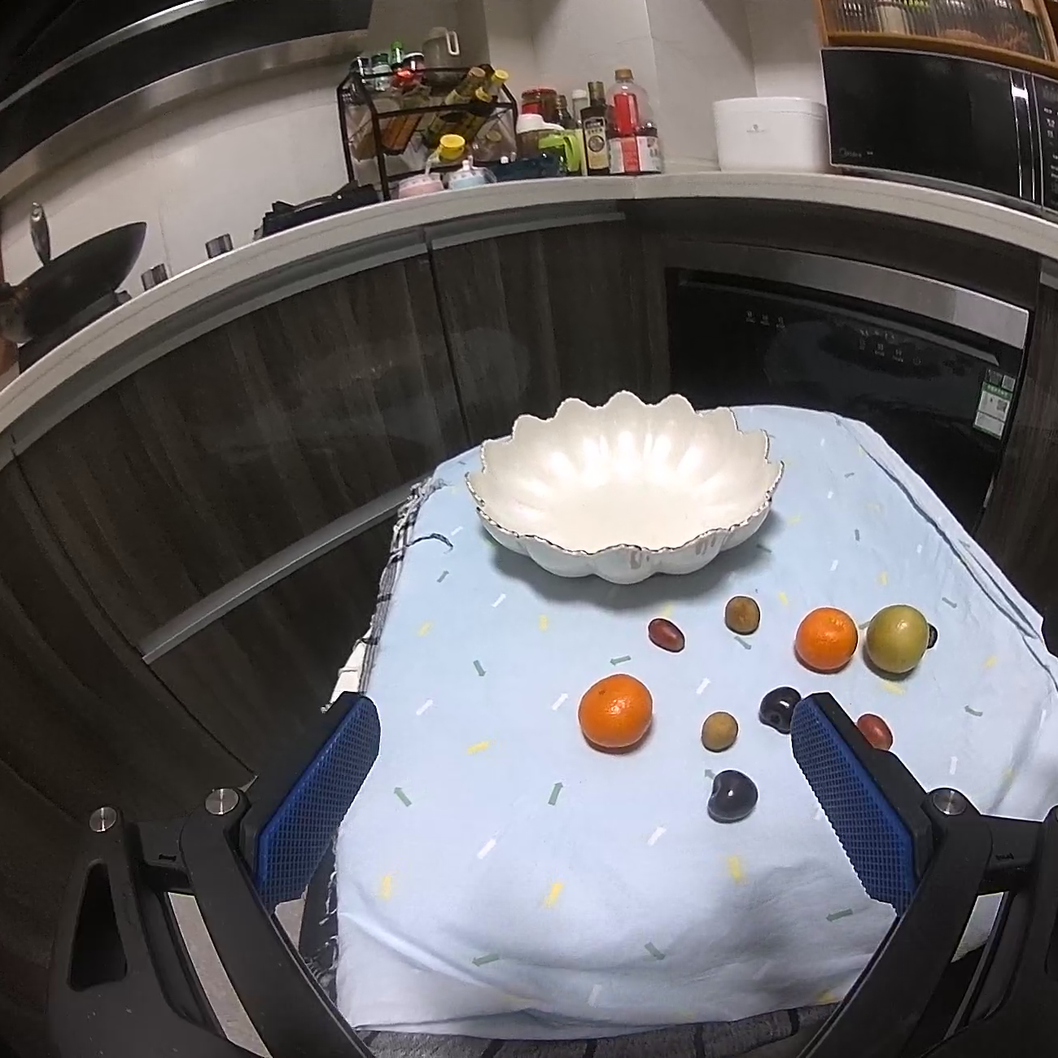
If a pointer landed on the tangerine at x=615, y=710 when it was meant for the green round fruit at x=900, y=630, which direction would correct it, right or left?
right
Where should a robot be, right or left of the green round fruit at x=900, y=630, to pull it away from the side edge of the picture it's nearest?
left
